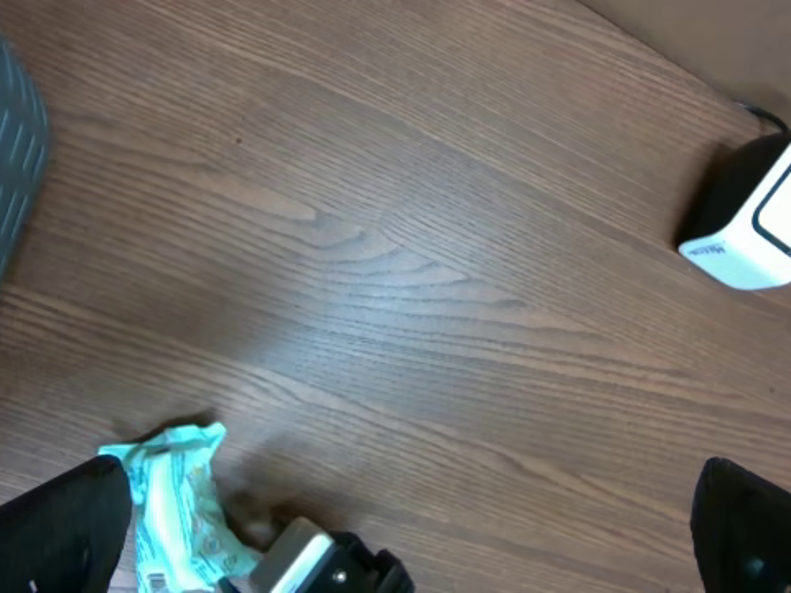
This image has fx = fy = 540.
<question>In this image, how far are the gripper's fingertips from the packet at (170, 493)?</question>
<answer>0.297m.</answer>
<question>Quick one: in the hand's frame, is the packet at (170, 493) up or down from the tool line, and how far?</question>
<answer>Down 0.187m.</answer>
